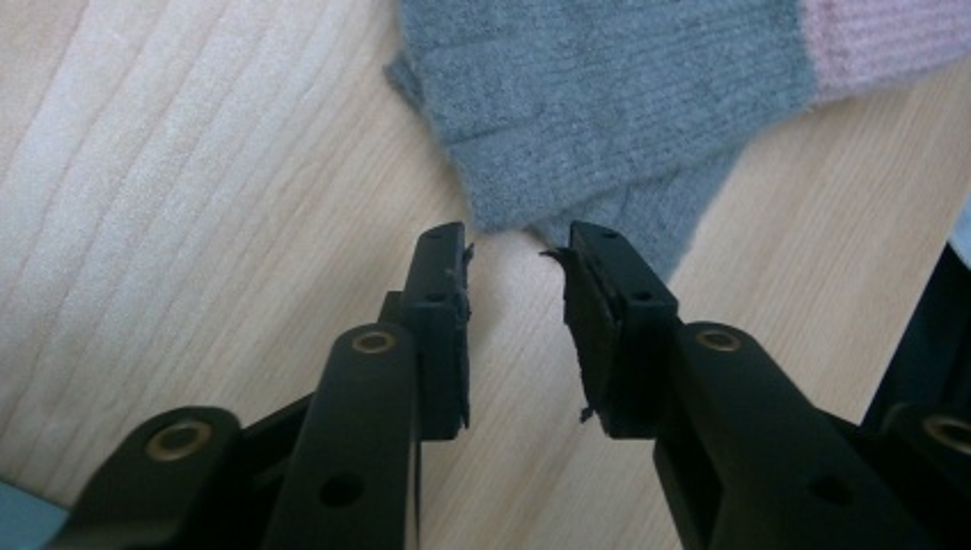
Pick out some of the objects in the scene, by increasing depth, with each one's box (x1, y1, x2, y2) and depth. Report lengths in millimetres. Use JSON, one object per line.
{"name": "gray knitted sock", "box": [392, 0, 815, 231], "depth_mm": 130}
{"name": "gray knitted sock", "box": [387, 55, 742, 280], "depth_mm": 142}

